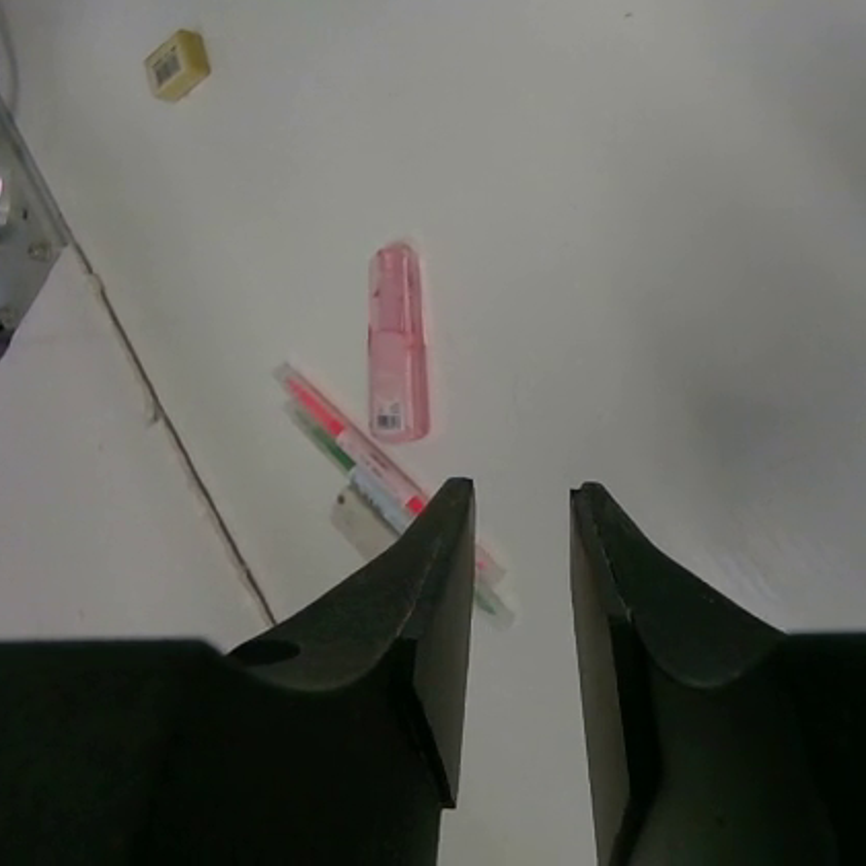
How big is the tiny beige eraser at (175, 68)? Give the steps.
Physical span: about 3.5 cm
Edges: (151, 88), (202, 46)
Apparent span = sqrt((202 - 151)^2 + (88 - 46)^2) = 66 px
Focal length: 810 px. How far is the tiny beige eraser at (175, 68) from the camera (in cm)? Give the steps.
Depth = focal length * physical span / apparent span = 810 * 3.5 / 66 = 43.0 cm
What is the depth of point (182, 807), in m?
0.04
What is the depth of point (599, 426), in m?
0.31
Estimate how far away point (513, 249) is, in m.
0.32
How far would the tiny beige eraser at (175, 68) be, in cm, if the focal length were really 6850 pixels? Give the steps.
Depth = focal length * physical span / apparent span = 6850 * 3.5 / 66 = 363.3 cm
